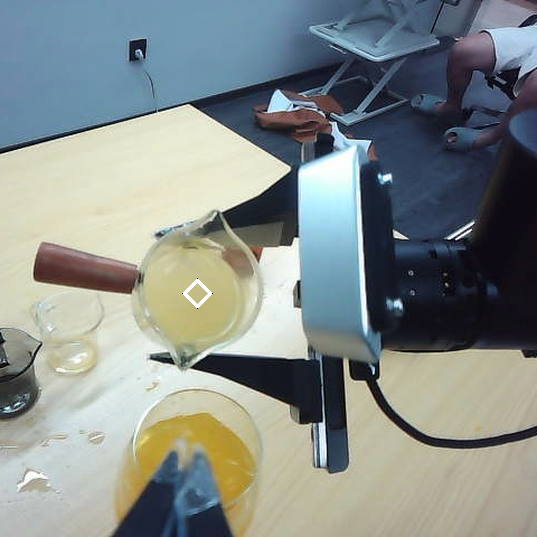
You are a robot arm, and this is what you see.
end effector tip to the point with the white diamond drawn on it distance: 15.0 cm
